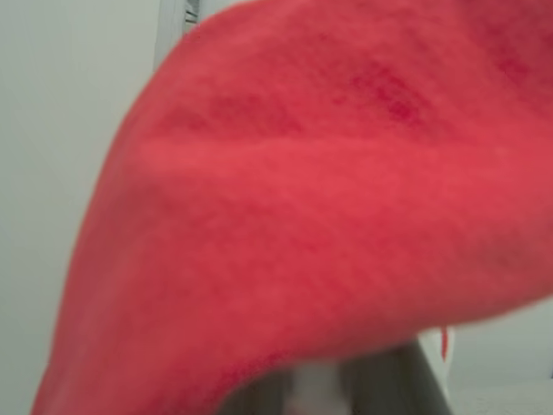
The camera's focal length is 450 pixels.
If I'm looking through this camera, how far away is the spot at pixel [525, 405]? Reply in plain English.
The distance between the camera and the spot at pixel [525, 405] comes out to 50.1cm.
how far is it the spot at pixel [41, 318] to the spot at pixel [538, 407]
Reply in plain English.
Going straight from the spot at pixel [41, 318] to the spot at pixel [538, 407] covers 62.6cm.
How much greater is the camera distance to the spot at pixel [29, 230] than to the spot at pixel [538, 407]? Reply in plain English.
The difference in camera distance, the spot at pixel [29, 230] minus the spot at pixel [538, 407], is 8.8cm.
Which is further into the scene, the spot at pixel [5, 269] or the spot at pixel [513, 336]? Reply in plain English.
Depth comparison of the spot at pixel [5, 269] and the spot at pixel [513, 336]: the farther is the spot at pixel [513, 336].
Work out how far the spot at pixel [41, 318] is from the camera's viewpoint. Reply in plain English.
The spot at pixel [41, 318] sits 62.6cm from the camera.
